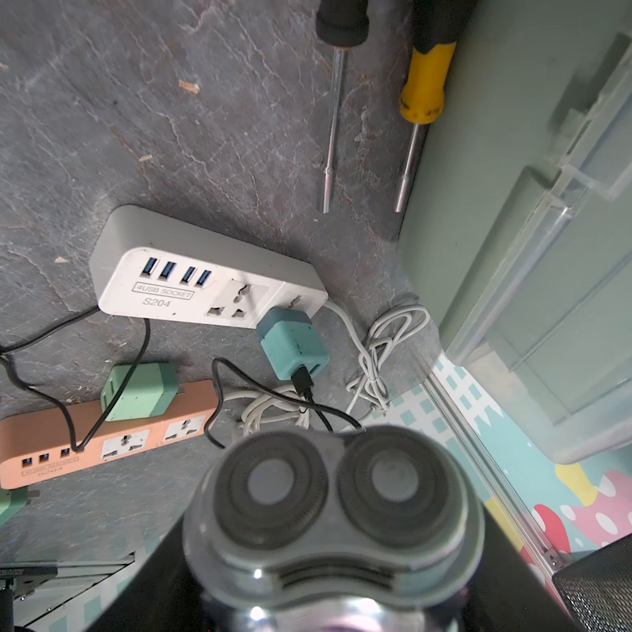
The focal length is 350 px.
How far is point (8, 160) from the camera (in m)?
0.148
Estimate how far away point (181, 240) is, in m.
0.197
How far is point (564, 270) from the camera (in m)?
0.186
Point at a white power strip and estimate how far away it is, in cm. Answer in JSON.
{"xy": [205, 273], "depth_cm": 20.8}
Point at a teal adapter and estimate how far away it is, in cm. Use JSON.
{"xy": [292, 344], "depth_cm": 24.9}
